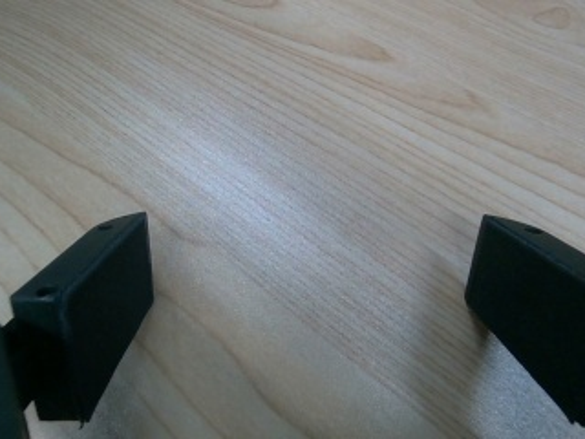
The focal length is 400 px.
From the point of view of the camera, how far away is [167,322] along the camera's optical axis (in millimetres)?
96

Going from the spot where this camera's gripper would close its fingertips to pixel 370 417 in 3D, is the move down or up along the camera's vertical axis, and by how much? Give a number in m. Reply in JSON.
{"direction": "down", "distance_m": 0.037}

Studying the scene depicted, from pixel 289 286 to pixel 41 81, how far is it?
0.112 metres

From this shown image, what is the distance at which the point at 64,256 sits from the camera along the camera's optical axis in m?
0.068

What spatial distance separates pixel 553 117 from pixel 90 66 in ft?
0.513

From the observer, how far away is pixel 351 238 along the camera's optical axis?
109mm

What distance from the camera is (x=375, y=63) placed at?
14.1 cm

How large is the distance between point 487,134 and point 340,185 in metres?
0.051

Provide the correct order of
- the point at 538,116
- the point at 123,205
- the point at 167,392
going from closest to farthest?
1. the point at 167,392
2. the point at 123,205
3. the point at 538,116

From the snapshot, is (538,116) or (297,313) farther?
(538,116)

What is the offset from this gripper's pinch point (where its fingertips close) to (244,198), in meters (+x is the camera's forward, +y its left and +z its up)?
(0.000, 0.016, 0.012)

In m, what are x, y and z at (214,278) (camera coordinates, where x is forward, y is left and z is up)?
(0.101, 0.020, -0.015)

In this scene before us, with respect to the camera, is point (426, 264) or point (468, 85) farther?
point (468, 85)

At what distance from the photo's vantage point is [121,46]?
0.141m

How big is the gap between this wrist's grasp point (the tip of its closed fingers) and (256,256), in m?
0.015

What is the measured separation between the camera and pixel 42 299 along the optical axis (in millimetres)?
56

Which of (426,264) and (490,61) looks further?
(490,61)

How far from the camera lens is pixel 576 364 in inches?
2.59

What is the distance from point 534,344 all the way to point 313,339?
4.5 cm

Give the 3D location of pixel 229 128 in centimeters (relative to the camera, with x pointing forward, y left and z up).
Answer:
(12.5, 2.0, 2.9)

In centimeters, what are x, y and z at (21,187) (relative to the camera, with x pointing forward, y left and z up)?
(11.1, 8.0, 0.9)

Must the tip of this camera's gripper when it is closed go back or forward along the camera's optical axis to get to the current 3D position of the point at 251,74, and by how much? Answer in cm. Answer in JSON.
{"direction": "forward", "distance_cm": 2.4}

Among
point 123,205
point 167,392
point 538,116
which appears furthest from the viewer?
point 538,116

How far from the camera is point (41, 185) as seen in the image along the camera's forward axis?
0.112 meters

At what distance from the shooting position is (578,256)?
7.2cm

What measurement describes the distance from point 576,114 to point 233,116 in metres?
0.111

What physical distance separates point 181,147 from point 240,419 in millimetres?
78
